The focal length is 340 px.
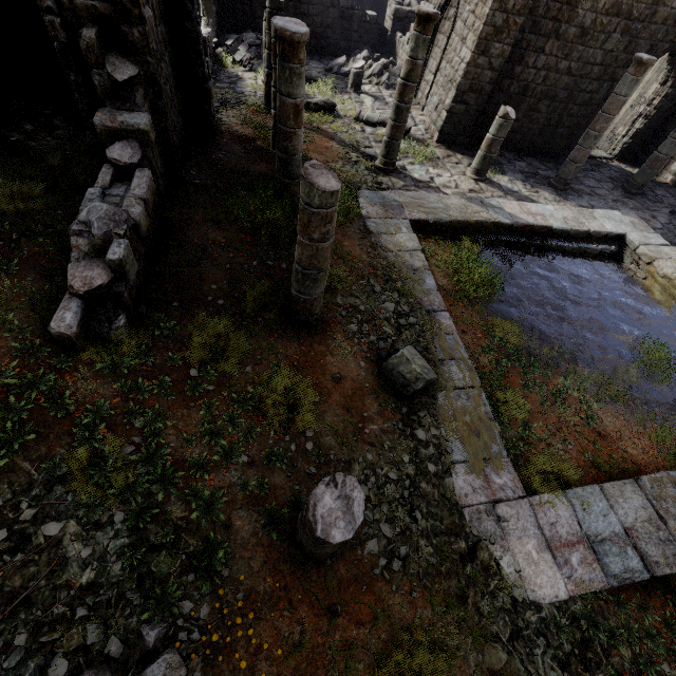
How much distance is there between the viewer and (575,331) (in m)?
8.45

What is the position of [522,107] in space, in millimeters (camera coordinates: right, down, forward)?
(7119, -8914, 13055)

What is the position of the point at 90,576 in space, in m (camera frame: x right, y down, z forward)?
(-2.31, 2.22, 3.15)

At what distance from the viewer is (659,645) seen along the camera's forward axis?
430cm

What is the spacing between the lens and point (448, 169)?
12.2m

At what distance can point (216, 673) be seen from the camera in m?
3.11

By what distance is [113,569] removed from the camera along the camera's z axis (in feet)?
10.6

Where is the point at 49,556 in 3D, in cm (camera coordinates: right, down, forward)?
(-266, 201, 311)

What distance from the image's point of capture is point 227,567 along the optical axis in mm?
3553

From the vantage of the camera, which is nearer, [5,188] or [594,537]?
[594,537]

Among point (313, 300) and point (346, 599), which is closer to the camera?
point (346, 599)

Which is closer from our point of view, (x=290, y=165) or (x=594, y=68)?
(x=290, y=165)

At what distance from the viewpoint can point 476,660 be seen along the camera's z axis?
12.6 feet

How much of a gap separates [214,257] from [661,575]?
8372 millimetres

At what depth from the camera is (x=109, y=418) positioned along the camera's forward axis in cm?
384

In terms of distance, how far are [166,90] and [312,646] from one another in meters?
9.55

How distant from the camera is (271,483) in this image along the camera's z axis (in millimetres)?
4188

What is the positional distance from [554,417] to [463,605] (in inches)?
155

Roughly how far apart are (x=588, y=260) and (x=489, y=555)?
983 cm

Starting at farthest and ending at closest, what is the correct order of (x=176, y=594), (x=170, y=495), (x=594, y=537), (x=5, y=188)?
1. (x=5, y=188)
2. (x=594, y=537)
3. (x=170, y=495)
4. (x=176, y=594)

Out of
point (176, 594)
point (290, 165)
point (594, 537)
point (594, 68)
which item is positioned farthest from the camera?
point (594, 68)

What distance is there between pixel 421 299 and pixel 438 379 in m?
2.22

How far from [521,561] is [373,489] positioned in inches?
88.7
